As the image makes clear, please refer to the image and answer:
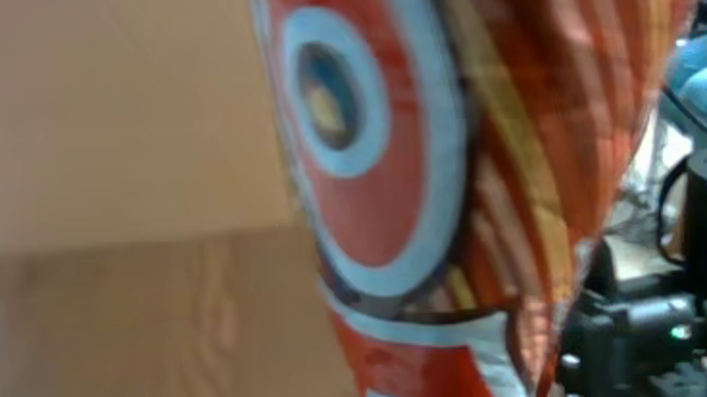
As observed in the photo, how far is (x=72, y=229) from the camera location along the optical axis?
35.42 inches

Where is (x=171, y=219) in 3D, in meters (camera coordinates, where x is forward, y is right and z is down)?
(0.903, -0.247, 0.030)

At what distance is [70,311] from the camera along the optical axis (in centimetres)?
77.3

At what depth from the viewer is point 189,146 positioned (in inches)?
33.87

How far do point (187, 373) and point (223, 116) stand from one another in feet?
1.136

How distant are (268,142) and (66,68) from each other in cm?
25.3

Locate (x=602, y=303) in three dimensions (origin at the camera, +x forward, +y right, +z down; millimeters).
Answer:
(328, 137, 58)

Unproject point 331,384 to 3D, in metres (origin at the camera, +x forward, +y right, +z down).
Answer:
(0.608, -0.020, 0.181)

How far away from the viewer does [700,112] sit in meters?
1.590

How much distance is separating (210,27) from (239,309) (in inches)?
13.56

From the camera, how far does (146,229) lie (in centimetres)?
90.6

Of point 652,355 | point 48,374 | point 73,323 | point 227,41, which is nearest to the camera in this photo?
point 652,355

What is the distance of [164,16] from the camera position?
786mm

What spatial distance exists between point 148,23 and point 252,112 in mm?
158

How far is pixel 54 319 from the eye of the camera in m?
0.759

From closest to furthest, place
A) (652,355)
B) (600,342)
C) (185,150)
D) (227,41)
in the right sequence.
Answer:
(600,342), (652,355), (227,41), (185,150)

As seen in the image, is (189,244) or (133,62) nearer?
(133,62)

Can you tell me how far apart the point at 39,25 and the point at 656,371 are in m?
0.759

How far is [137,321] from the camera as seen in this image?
738 mm

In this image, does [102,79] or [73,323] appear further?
[102,79]

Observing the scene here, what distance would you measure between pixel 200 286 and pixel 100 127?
0.797 ft

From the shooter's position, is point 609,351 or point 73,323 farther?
point 73,323

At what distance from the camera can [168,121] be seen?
842 mm
